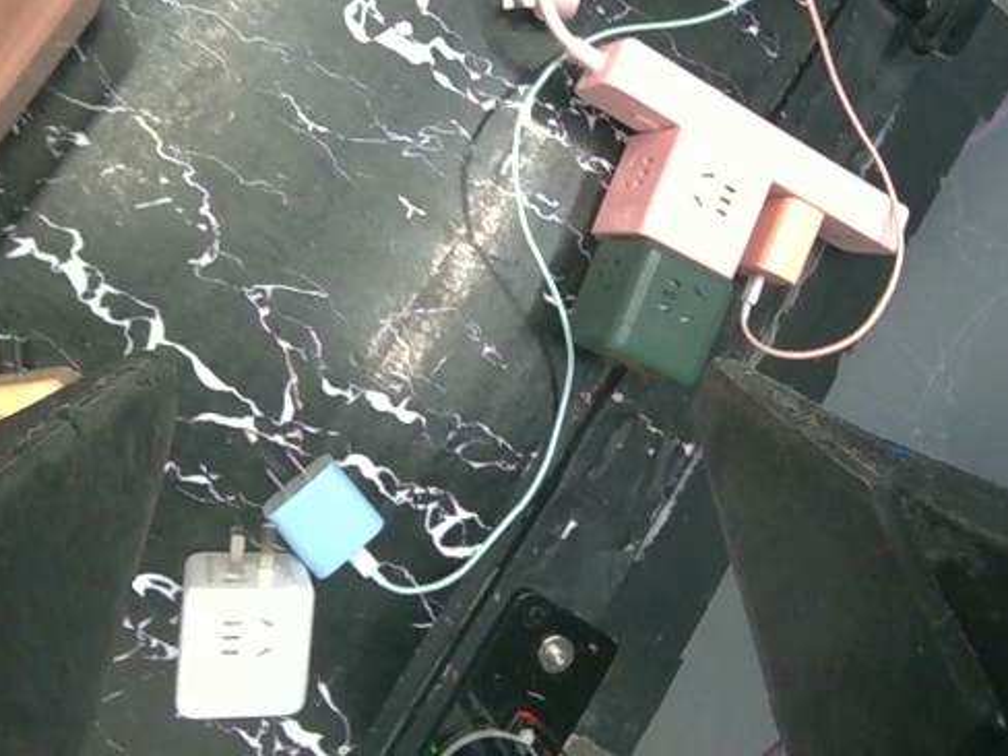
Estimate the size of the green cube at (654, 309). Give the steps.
Real size: about 7.1 cm
Endpoints: (586, 282), (718, 335)
Size in the image = sqrt((718 - 586)^2 + (335 - 282)^2) = 142 px
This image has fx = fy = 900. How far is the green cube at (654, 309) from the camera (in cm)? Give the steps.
Distance = focal length * real size / size in the image = 900 * 7.1 / 142 = 45.0 cm
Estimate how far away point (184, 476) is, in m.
0.44
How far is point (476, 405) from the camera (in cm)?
47.7
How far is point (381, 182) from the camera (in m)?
0.46
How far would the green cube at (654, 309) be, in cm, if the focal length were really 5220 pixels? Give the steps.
Distance = focal length * real size / size in the image = 5220 * 7.1 / 142 = 261.0 cm
